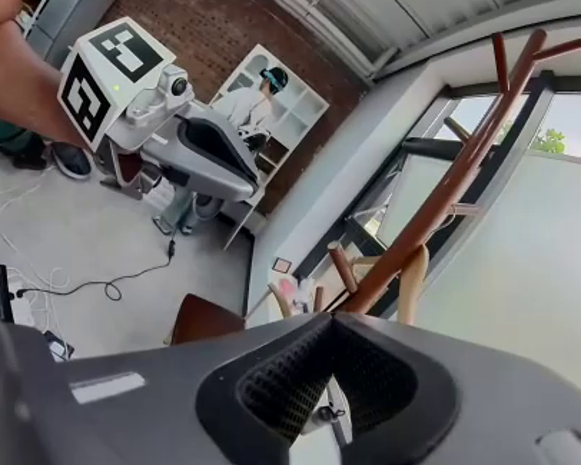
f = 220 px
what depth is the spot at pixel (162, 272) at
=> 62.1 inches
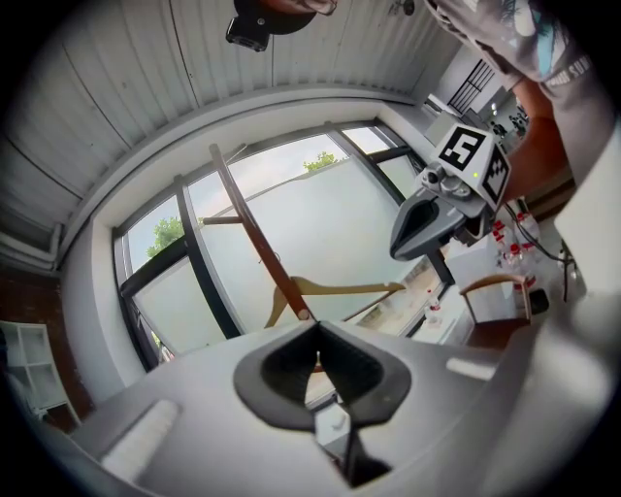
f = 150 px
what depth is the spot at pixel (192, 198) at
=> 42.6 inches
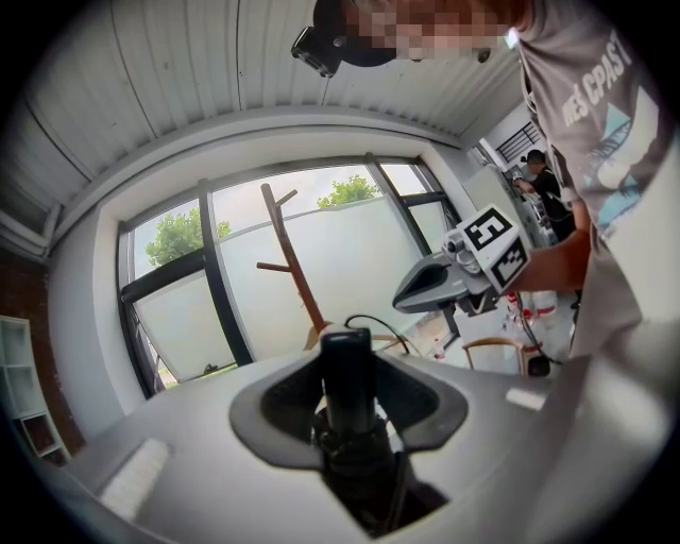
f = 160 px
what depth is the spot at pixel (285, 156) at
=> 49.0 inches
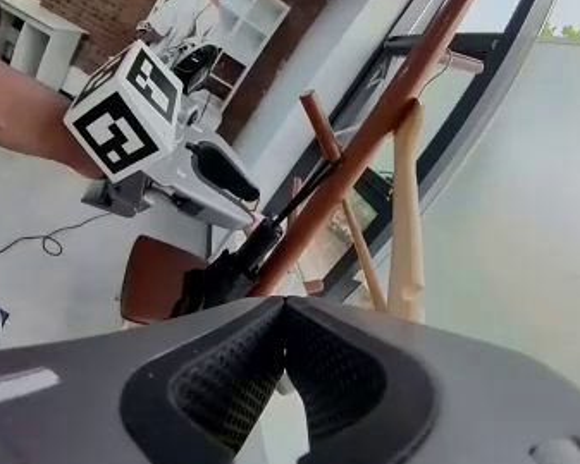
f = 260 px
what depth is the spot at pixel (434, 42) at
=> 8.5 inches
